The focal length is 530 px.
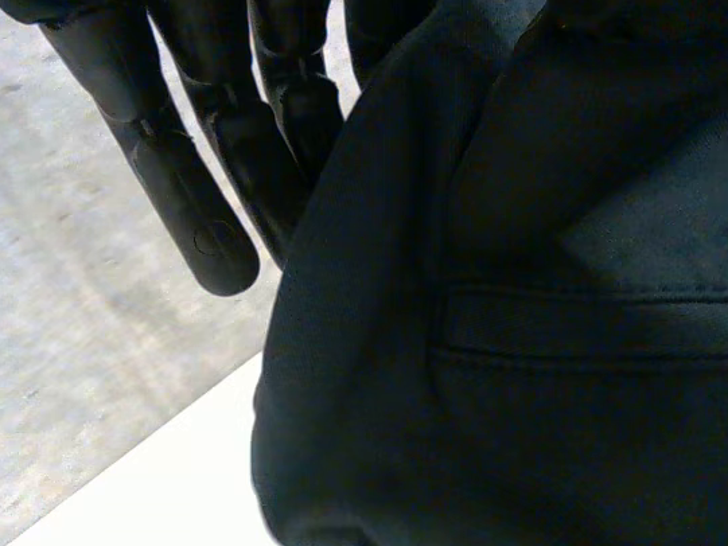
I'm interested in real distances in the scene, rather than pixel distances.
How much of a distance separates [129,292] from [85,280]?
0.124 feet

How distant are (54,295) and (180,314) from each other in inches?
4.21

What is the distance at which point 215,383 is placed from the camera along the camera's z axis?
0.509m

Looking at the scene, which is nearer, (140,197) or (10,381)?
(10,381)

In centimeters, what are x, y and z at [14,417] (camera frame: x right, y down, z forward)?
(-28.2, 11.7, 42.0)

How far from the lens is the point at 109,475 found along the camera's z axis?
1.398 feet

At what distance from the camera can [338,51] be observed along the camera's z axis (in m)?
0.644

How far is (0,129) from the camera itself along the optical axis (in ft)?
1.464

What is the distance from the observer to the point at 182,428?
0.437 m

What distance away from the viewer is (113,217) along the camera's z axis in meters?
0.483

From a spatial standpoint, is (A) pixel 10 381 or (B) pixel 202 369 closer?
(A) pixel 10 381

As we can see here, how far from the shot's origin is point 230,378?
19.83 inches

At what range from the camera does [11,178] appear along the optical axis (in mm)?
445

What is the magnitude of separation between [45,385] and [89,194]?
17.1cm

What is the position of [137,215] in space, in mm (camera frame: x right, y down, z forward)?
(-212, -54, 495)

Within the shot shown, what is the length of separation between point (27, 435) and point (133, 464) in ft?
0.297
